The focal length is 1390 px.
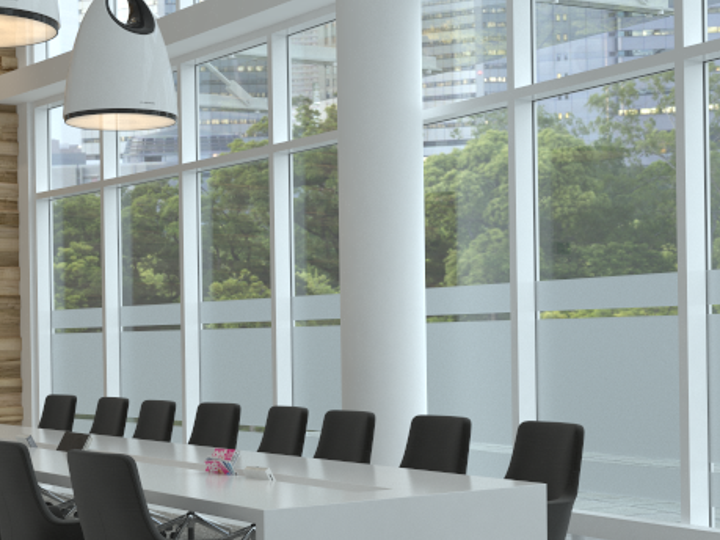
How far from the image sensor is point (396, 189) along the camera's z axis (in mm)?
10574

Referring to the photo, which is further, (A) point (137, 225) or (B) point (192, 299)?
(A) point (137, 225)

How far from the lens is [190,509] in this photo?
5780 mm

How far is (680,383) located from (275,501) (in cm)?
413

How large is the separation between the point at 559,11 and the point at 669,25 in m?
1.06

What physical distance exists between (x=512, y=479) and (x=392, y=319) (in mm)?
3595

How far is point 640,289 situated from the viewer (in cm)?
950

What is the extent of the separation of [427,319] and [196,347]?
3.53 m

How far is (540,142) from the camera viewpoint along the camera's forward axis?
10.3 m

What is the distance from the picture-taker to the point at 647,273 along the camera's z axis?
372 inches

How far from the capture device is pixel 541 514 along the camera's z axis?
621cm

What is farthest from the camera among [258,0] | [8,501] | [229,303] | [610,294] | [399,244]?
[229,303]

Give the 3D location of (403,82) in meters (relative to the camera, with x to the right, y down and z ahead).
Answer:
(0.32, -1.41, 10.64)

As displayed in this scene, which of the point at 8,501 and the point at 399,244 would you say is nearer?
the point at 8,501

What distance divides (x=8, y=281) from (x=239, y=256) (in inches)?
167

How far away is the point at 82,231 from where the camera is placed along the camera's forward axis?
15.9 metres

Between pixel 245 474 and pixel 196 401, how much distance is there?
750 cm

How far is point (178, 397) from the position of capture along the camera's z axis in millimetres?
14361

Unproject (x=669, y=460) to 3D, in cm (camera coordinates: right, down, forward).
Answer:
(202, 126, 925)

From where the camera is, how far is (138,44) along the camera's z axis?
1036cm

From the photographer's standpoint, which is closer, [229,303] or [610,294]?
[610,294]

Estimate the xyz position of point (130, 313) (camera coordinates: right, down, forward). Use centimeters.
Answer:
(-251, 47, 1511)

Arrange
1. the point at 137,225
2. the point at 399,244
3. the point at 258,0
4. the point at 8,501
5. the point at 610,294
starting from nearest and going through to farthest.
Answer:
the point at 8,501 < the point at 610,294 < the point at 399,244 < the point at 258,0 < the point at 137,225
